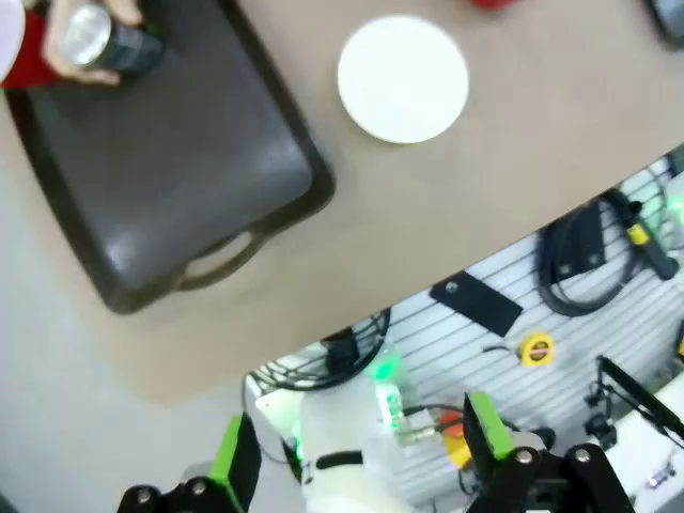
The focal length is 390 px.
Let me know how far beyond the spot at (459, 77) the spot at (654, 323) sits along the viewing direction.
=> ~30.4 centimetres.
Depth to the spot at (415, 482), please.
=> ~67.5 centimetres.
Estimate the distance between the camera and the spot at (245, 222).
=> ~37.6 centimetres.
